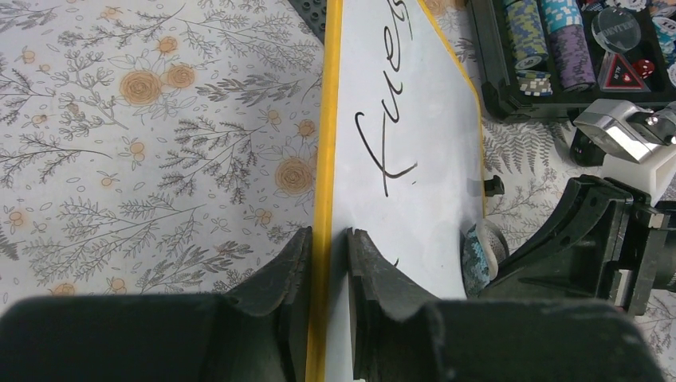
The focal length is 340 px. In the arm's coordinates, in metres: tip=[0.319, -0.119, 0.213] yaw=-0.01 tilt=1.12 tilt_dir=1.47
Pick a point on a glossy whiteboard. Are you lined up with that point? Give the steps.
Glossy whiteboard: at (406, 177)
Where the gripper would land if it went straight down: (334, 237)
Gap right in the image ≈ 0.052 m
Gap up in the image ≈ 0.042 m
Image right, in the arm's axes = (cos(yaw), sin(yaw)) = (cos(-0.01), sin(-0.01)) = (1.000, -0.010)
Image up, in the arm's axes = (-sin(yaw), cos(yaw)) = (0.010, 1.000)
Move = gap right × image right + gap up × image up = 0.052 × (1.000, -0.010) + 0.042 × (0.010, 1.000) = (0.052, 0.041) m
Target = tip + move = (0.319, -0.119) + (0.052, 0.041) = (0.371, -0.078) m
Distance to move = √(0.052² + 0.041²) = 0.066 m
Lined up (within 0.02 m)? 0.066 ≥ 0.02, so no
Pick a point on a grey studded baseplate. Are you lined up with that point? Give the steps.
Grey studded baseplate: at (313, 16)
Where the gripper would land if it went straight down: (334, 237)
Gap right in the image ≈ 0.006 m (measured in the arm's xy plane; from this camera angle, the point appears left of the landing spot)
Gap up in the image ≈ 0.276 m
Image right, in the arm's axes = (cos(yaw), sin(yaw)) = (cos(-0.01), sin(-0.01)) = (1.000, -0.010)
Image up, in the arm's axes = (-sin(yaw), cos(yaw)) = (0.010, 1.000)
Move = gap right × image right + gap up × image up = 0.006 × (1.000, -0.010) + 0.276 × (0.010, 1.000) = (0.009, 0.276) m
Target = tip + move = (0.319, -0.119) + (0.009, 0.276) = (0.328, 0.157) m
Distance to move = √(0.009² + 0.276²) = 0.276 m
Lined up (within 0.02 m)? 0.276 ≥ 0.02, so no
